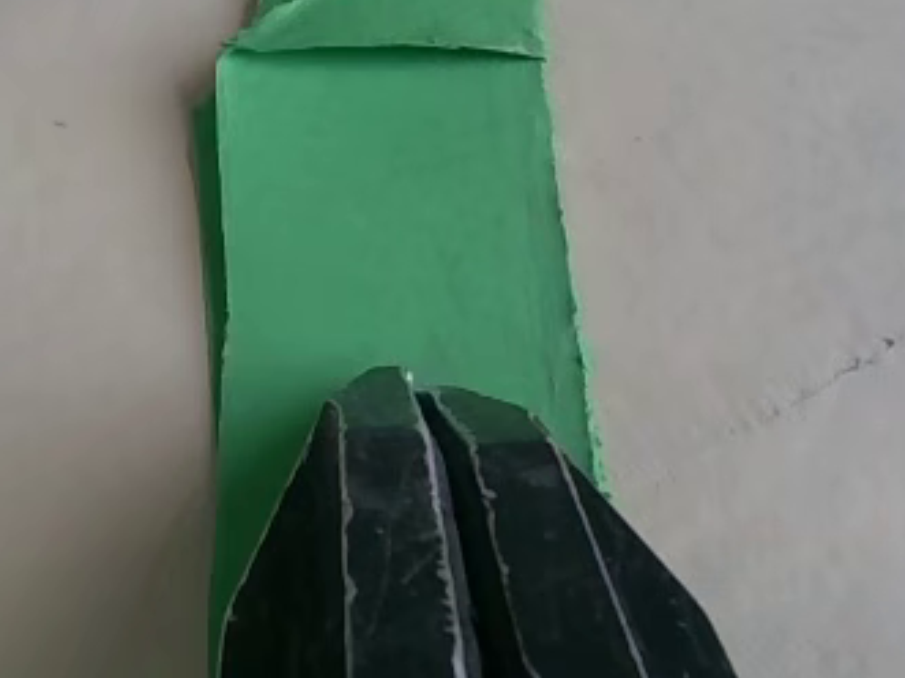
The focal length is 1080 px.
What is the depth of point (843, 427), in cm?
10.3
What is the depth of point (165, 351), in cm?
11.3
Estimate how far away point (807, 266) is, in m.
0.111
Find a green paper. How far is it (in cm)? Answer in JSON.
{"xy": [381, 220], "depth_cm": 11.5}
